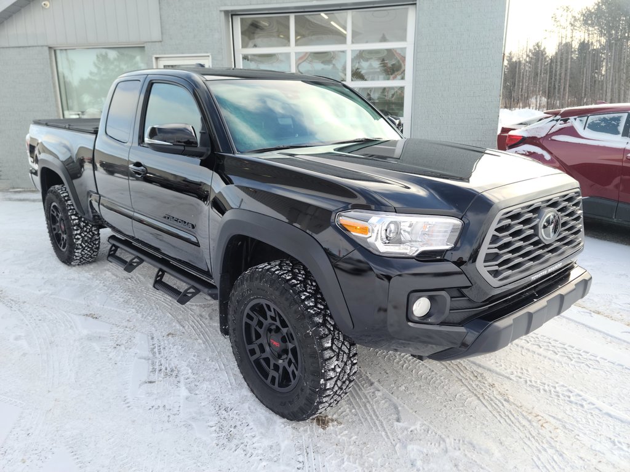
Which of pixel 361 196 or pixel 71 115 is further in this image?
pixel 71 115

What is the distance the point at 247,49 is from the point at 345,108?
6155 millimetres

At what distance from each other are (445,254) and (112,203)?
9.71 ft

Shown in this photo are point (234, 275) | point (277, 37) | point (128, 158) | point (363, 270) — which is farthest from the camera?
point (277, 37)

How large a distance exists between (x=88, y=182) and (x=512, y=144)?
5.16m

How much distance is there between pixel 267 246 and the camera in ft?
9.37

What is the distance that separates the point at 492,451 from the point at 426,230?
116 centimetres

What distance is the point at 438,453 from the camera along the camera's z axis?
2.29m

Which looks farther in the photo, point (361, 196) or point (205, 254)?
point (205, 254)

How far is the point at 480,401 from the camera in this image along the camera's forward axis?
270cm

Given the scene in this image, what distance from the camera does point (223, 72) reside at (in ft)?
11.1

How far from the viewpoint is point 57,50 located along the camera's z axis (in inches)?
373

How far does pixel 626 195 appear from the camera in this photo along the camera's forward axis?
5.19m

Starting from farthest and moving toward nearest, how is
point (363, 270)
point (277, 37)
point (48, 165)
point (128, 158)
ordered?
point (277, 37), point (48, 165), point (128, 158), point (363, 270)

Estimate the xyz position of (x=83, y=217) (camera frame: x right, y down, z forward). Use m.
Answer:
(-2.28, -0.18, 4.70)

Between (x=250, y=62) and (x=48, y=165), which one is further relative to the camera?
(x=250, y=62)

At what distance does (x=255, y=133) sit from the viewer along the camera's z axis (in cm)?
296

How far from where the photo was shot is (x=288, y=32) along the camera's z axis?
28.9 feet

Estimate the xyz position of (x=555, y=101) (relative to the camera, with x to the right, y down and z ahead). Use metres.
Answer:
(16.20, -9.10, 32.12)

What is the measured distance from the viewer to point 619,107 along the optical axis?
5.46 metres

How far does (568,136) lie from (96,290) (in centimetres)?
553

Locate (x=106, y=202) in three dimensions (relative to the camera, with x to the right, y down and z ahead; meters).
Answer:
(-1.77, -0.29, 4.05)

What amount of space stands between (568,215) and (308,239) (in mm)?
1495
